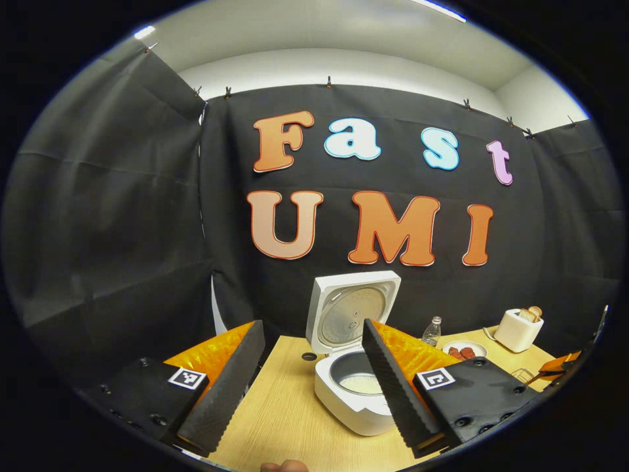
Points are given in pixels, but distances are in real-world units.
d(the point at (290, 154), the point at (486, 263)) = 105 cm
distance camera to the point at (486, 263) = 72 cm
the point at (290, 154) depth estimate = 82 cm
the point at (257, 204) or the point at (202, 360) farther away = the point at (257, 204)
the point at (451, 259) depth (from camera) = 75 cm
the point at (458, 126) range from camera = 70 cm
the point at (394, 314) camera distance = 80 cm
